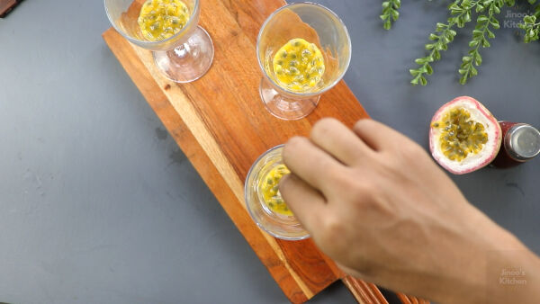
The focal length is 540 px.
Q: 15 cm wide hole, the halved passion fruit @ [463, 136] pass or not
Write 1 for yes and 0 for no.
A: 1
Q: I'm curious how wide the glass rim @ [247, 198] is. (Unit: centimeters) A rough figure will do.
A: 7 cm
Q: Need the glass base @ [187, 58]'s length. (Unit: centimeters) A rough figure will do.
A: 5 cm
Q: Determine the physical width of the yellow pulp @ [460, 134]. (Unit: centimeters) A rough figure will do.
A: 4 cm
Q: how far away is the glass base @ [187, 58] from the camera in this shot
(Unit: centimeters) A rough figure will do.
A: 47 cm
